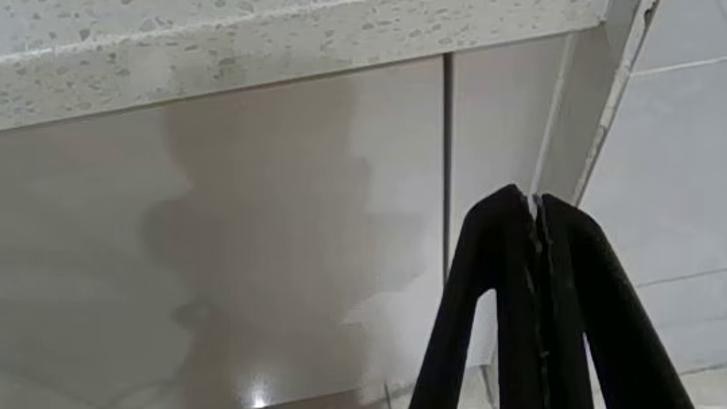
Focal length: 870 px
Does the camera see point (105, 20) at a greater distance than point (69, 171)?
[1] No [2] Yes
1
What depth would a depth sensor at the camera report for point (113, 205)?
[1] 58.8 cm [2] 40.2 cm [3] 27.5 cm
2
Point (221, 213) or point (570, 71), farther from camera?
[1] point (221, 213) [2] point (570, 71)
1
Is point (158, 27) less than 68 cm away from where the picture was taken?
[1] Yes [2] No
1
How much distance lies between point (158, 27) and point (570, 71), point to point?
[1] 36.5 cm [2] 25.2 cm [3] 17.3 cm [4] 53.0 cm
3
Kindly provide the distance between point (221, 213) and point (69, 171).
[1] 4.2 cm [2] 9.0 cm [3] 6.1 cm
2
